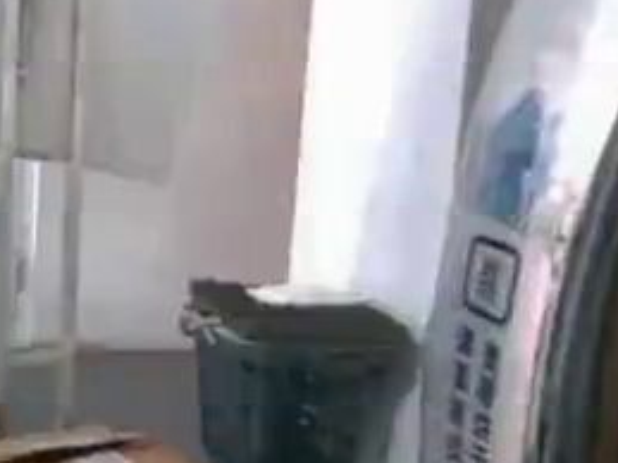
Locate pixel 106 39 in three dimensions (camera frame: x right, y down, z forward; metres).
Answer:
(-0.316, -0.299, 1.339)

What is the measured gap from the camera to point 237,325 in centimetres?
132.0

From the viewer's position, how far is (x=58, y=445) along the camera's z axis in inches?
40.40

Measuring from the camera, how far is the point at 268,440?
1276 millimetres

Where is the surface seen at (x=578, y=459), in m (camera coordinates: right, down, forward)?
(0.073, 0.061, 0.202)

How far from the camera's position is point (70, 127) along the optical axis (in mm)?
1326

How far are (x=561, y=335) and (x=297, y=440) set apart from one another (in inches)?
44.93

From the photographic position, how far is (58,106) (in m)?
1.309

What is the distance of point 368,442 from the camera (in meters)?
1.352

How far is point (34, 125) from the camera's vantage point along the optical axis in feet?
4.237

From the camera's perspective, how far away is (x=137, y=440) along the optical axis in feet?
3.528

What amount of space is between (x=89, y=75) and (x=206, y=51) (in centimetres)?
21.3

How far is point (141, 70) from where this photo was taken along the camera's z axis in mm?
1388

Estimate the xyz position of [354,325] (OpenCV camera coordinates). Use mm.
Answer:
(81, 165, 1373)
